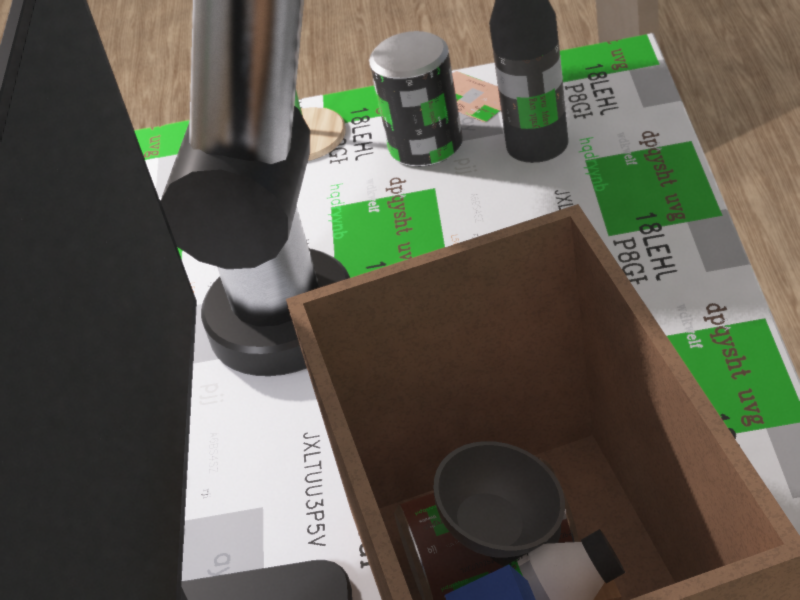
Does the surface at (46, 232) lie farther from the camera than the surface at (460, 418)? (yes/no)
=> no
Please report the distance between the lens and the bowl at (498, 499). Answer in cm. Number only.
=> 87
Next, the distance between the can at (417, 98) and the surface at (250, 305). Answer in cm. Number only.
=> 27
Work out how far the can at (417, 98) is from the camera's viewpoint. Answer in cm. Number only.
=> 124
checking depth order, the surface at (250, 305) or the surface at (461, 61) nearer the camera?
=> surface at (250, 305)
Along the viewing direction, how far away is the surface at (391, 257)? Answer in cm. Number only.
=> 121
